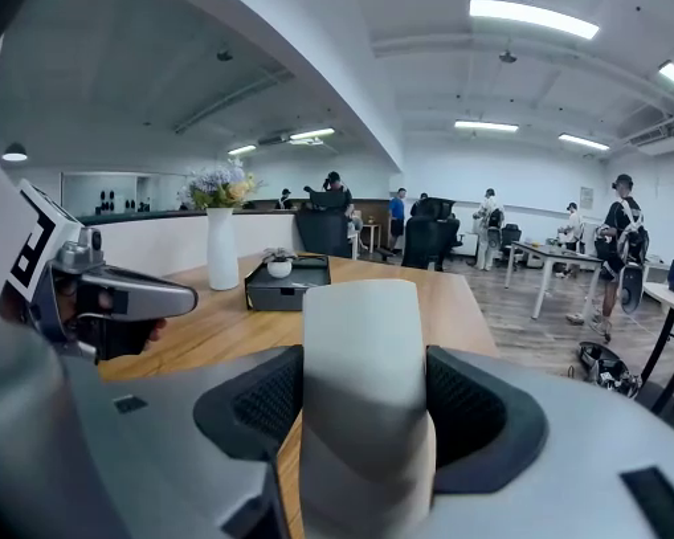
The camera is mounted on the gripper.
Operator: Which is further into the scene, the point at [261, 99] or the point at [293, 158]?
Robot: the point at [293, 158]
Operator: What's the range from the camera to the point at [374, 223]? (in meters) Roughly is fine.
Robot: approximately 5.2 metres
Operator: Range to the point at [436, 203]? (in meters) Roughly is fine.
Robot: approximately 1.3 metres
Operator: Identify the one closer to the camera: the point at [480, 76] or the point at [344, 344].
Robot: the point at [344, 344]
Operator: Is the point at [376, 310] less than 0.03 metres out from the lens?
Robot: no
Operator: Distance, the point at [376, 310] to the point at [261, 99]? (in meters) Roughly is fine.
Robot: approximately 5.0 metres
